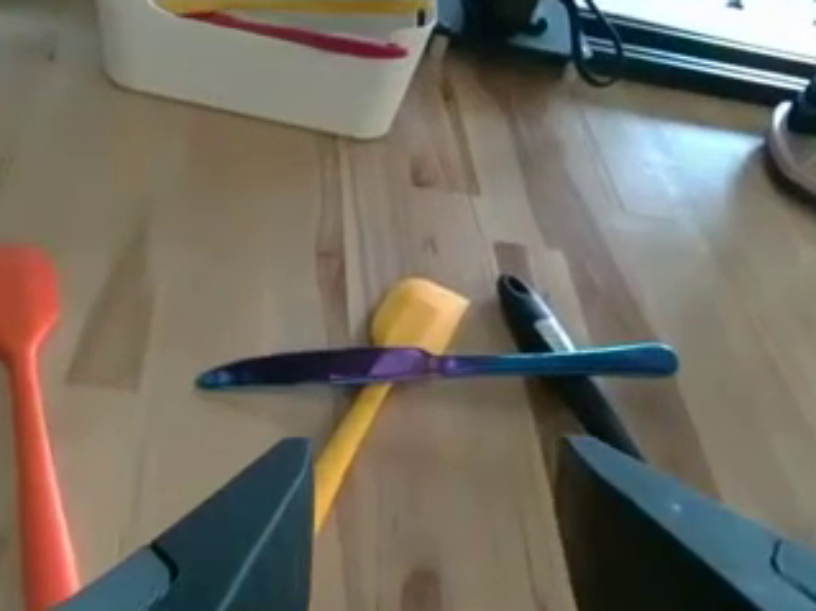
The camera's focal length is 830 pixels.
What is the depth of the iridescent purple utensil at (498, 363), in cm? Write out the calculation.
Actual size ≈ 22.2 cm
Edges: (213, 370), (676, 359)
Size in pixels = √((676 - 213)² + (370 - 359)²) = 463 px
Depth = focal length × actual size / size in pixels = 830 × 22.2 / 463 = 39.8 cm
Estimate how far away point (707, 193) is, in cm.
57.1
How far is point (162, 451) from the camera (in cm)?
33.5
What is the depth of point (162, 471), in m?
0.329
